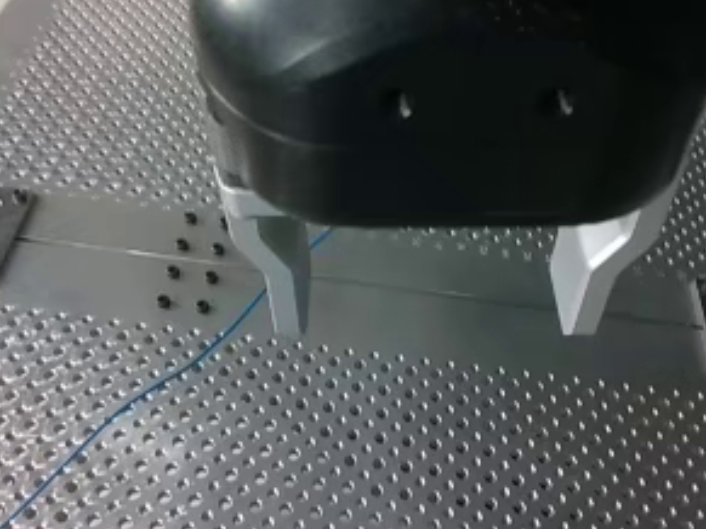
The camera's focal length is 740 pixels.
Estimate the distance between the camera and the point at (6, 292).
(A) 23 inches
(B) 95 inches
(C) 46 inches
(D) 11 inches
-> A
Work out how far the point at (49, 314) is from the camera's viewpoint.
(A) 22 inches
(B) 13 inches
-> A
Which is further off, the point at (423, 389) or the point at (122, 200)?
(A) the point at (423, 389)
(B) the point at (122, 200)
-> B
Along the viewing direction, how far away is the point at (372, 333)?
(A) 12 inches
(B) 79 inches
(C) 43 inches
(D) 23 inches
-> D
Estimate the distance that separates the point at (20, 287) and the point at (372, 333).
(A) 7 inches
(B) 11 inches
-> B
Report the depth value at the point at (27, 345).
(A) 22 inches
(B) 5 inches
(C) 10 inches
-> A
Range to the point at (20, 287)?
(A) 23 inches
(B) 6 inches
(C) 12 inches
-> A
